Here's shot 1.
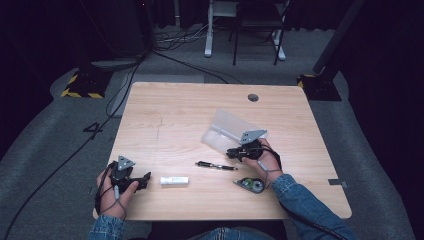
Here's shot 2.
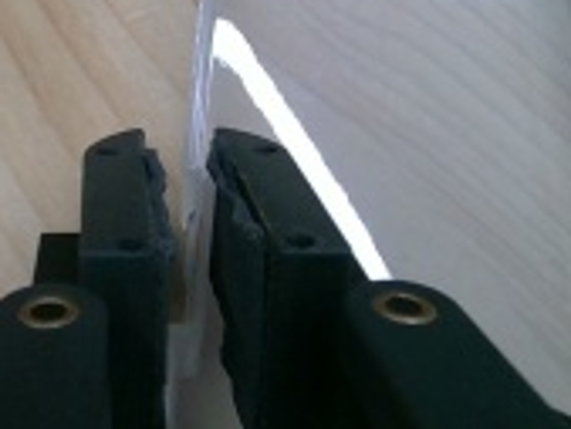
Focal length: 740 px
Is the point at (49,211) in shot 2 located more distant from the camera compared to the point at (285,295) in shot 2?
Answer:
yes
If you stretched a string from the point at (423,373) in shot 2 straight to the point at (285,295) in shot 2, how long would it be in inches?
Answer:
0.6 inches
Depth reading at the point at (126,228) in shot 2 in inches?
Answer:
3.0 inches
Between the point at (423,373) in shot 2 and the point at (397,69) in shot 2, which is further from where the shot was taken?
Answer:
the point at (397,69) in shot 2
